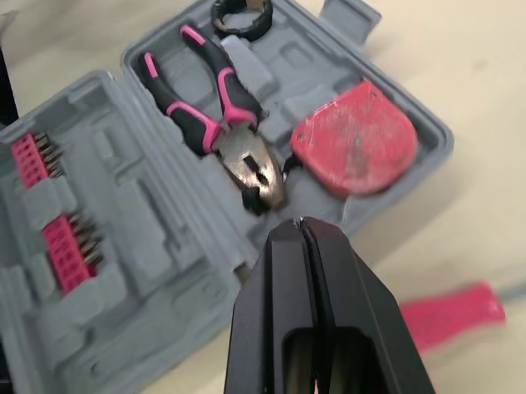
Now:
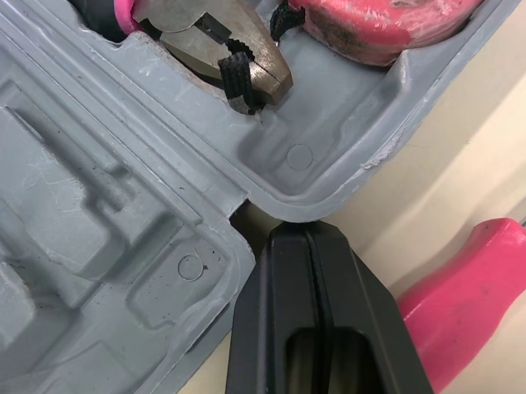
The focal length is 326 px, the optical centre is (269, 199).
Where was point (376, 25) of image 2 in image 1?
[333, 182]
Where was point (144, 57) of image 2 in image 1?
[212, 170]
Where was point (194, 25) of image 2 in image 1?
[242, 159]
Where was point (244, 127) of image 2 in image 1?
[254, 221]
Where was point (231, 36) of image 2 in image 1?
[259, 171]
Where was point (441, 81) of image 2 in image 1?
[360, 219]
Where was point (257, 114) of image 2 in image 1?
[263, 214]
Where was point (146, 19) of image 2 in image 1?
[218, 149]
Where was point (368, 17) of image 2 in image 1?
[330, 176]
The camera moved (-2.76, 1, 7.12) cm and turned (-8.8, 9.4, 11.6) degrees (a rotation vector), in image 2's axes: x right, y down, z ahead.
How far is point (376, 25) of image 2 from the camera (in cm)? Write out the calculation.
Match in image 1: (333, 182)
Lens distortion: small
Corrected for the turn = (333, 182) rotated by (8.8, -9.4, -11.6) degrees = (270, 125)
Parallax in x = 270 - 376 = -106 px
Pixels from centre = 270 - 269 = 1 px
Depth = (focal length * move right - pixels from centre * move ahead) / parallax = (326 * (-2.76) - 1 * 7.12) / (-106) = (-899.76 - 7.12) / (-106) = -906.88 / (-106) = 8.6 cm
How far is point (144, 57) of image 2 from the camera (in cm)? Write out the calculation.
Match in image 1: (212, 170)
Lens distortion: small
Corrected for the turn = (212, 170) rotated by (8.8, -9.4, -11.6) degrees = (143, 135)
Parallax in y = 135 - 57 = 78 px
Pixels from centre = 135 - 199 = -64 px
Depth = (focal length * move down - pixels from centre * move ahead) / parallax = (326 * 1 - (-64) * 7.12) / 78 = (326 - (-455.68)) / 78 = 781.68 / 78 = 10.0 cm
